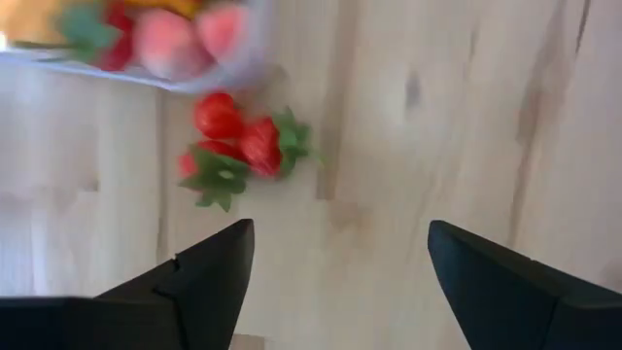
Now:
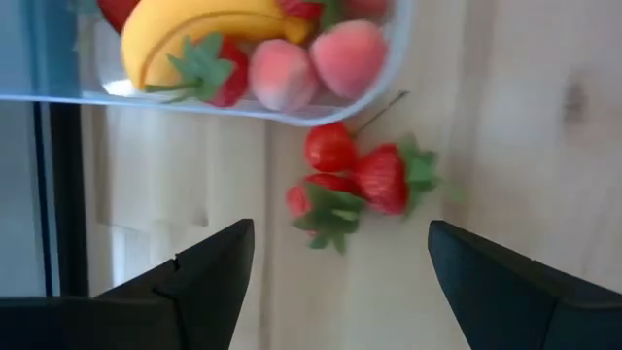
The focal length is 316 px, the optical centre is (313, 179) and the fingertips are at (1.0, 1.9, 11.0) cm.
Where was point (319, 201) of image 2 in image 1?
[206, 163]
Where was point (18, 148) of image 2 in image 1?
out of view
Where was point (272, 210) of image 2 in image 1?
[165, 175]
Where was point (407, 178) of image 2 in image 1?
[278, 143]
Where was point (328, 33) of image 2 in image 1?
[209, 10]
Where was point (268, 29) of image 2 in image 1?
out of view
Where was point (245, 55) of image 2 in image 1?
[130, 22]
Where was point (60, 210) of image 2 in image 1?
out of view
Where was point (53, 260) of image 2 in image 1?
out of view
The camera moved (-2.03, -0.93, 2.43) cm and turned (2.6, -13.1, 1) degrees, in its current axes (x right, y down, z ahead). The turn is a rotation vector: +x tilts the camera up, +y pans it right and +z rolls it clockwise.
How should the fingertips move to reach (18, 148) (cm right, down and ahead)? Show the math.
Same point in image 1: out of view, so can't triangulate
Depth by eye ≈ 21.4 cm
Right of the camera ≈ -20.3 cm
Down from the camera ≈ -2.1 cm
Offset = (right, down, depth) − fingertips = (-20.3, -2.1, 21.4) − (1.0, 1.9, 11.0) = (-21.3, -4.0, 10.4) cm
Between the fingers? no
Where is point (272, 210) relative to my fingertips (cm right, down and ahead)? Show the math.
Same point in image 1: (165, 175)
Lens distortion: small
Without the rotation = (165, 175) rotated by (-2.6, 13.1, -1) degrees = (246, 191)
Parallax in x = 246 − 272 = -26 px
Pixels from centre = 246 − 313 = -67 px
Depth = (focal length × move right − pixels from centre × move ahead) ÷ parallax = (316 × (-2.03) − (-67) × 2.43) ÷ (-26) = (-641.48 − (-162.81)) ÷ (-26) = -478.67 ÷ (-26) = 18.4 cm
Right of the camera = (x − centre x) × depth ÷ focal length = (272 − 313) × 18.4 ÷ 316 = -2.4 cm
Down from the camera = (y − centre y) × depth ÷ focal length = (210 − 179) × 18.4 ÷ 316 = 1.8 cm
Offset = (right, down, depth) − fingertips = (-2.4, 1.8, 18.4) − (1.0, 1.9, 11.0) = (-3.4, -0.1, 7.4) cm
Between the fingers? no
